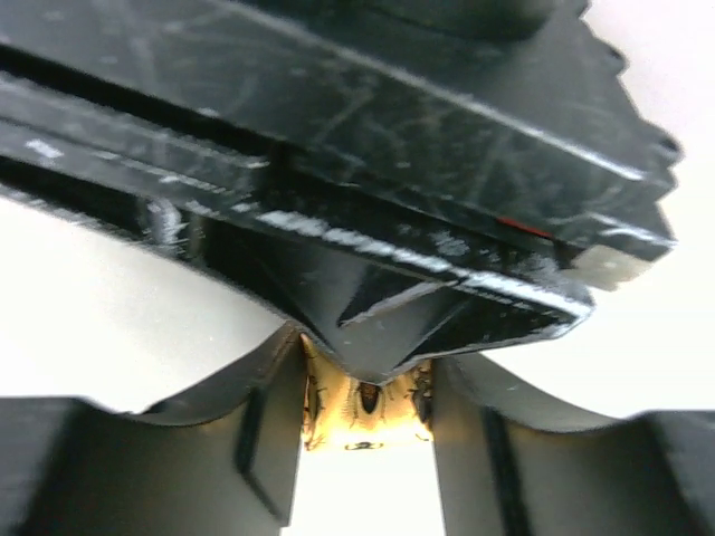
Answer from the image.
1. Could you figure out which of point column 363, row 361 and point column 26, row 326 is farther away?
point column 26, row 326
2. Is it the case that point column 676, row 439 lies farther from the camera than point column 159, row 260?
no
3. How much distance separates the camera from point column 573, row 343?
around 15.3 centimetres
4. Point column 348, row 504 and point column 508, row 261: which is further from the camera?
point column 348, row 504
